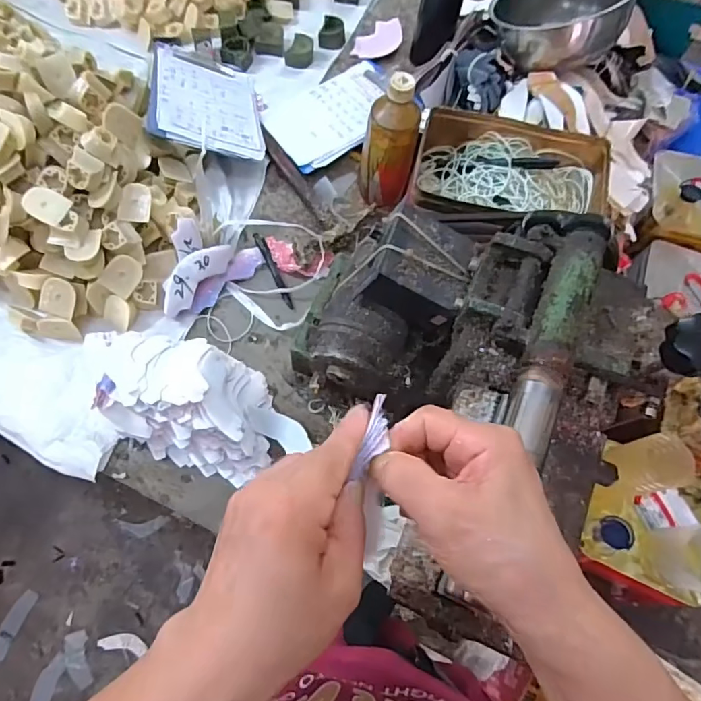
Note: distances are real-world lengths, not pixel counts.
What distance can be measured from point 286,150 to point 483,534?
669 millimetres

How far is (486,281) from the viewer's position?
1.472ft

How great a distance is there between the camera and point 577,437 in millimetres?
407

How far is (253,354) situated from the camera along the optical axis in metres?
0.638

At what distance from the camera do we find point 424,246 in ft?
1.523

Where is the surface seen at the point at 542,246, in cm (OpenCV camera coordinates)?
(16.2, -8.8, 43.2)

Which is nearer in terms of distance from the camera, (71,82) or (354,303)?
(354,303)

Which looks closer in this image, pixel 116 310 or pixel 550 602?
pixel 550 602

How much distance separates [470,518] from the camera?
0.715 ft

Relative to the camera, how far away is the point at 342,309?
0.497 meters

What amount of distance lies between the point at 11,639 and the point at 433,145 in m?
1.351

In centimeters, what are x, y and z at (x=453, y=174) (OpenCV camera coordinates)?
(13.0, -22.3, 64.1)

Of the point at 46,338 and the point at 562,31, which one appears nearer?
the point at 46,338

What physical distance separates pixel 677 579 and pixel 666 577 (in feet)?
0.047

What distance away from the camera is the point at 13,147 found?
1.864ft

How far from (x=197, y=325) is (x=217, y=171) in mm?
242

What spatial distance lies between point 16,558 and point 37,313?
842mm

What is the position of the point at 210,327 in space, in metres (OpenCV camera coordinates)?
(-0.190, -0.030, 0.648)

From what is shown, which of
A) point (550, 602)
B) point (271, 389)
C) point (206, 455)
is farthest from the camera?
point (271, 389)

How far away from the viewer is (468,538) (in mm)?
217

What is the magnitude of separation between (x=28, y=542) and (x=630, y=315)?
134.6 centimetres

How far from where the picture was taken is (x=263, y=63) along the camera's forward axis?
82.5cm

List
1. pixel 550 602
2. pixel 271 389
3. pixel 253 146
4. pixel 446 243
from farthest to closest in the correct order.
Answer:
pixel 253 146 > pixel 271 389 > pixel 446 243 > pixel 550 602
